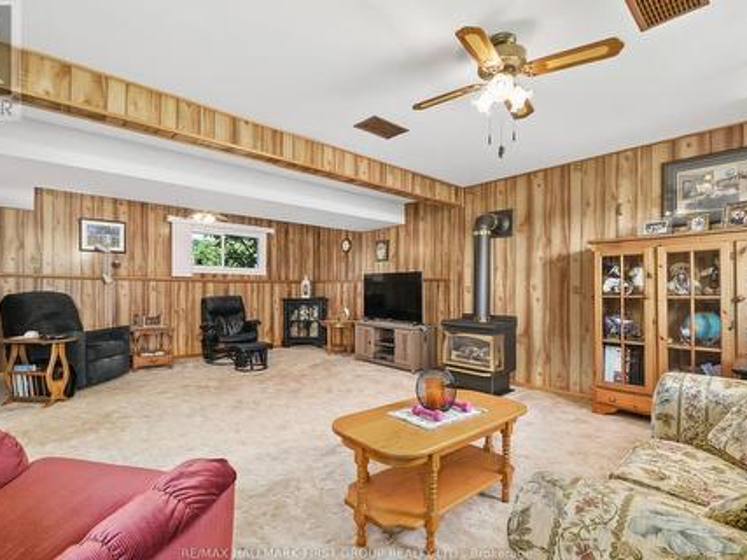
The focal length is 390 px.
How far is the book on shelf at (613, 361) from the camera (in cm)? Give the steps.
Endpoints: (612, 345), (612, 382)
True size ≈ 34.2 cm
Size in pixels = 382 - 345 = 37 px
Distance = focal length * true size / size in pixels = 390 * 34.2 / 37 = 360.5 cm
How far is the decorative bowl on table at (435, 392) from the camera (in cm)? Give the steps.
Endpoints: (435, 368), (435, 410)
True size ≈ 22.3 cm
Size in pixels = 410 - 368 = 42 px
Distance = focal length * true size / size in pixels = 390 * 22.3 / 42 = 207.1 cm
